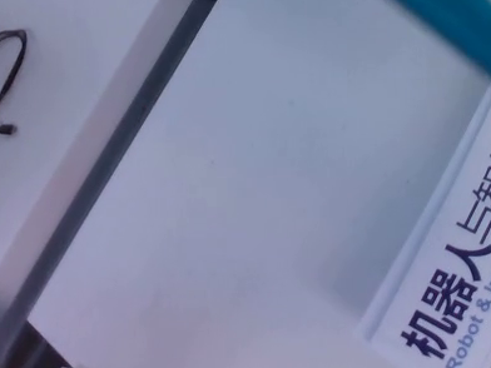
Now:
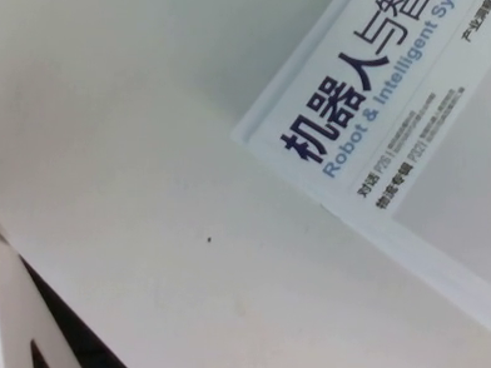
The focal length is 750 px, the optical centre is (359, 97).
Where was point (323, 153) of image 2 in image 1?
[444, 348]
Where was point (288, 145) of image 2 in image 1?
[409, 342]
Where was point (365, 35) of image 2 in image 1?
[467, 225]
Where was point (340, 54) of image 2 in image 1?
[446, 246]
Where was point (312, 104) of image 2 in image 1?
[427, 298]
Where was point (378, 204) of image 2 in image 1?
out of view
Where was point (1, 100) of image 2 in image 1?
[138, 313]
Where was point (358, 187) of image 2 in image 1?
out of view
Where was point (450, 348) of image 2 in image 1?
out of view
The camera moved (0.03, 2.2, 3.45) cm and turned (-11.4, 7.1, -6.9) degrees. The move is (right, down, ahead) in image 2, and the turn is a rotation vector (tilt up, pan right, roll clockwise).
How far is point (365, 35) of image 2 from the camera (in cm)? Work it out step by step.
Same point in image 1: (467, 225)
Lens distortion: small
With the camera's turn undone = (467, 225) rotated by (11.4, -7.1, 6.9) degrees = (365, 80)
Parallax in y = 80 - 35 = 45 px
Pixels from centre = 80 - 97 = -17 px
Depth = (focal length * move down - pixels from centre * move ahead) / parallax = (750 * 2.2 - (-17) * 3.45) / 45 = (1650 - (-58.65)) / 45 = 1708.65 / 45 = 38.0 cm
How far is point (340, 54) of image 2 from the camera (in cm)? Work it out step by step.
Same point in image 1: (446, 246)
Lens distortion: small
With the camera's turn undone = (446, 246) rotated by (11.4, -7.1, 6.9) degrees = (343, 98)
Parallax in y = 98 - 54 = 44 px
Pixels from centre = 98 - 97 = 1 px
Depth = (focal length * move down - pixels from centre * move ahead) / parallax = (750 * 2.2 - 1 * 3.45) / 44 = (1650 - 3.45) / 44 = 1646.55 / 44 = 37.4 cm
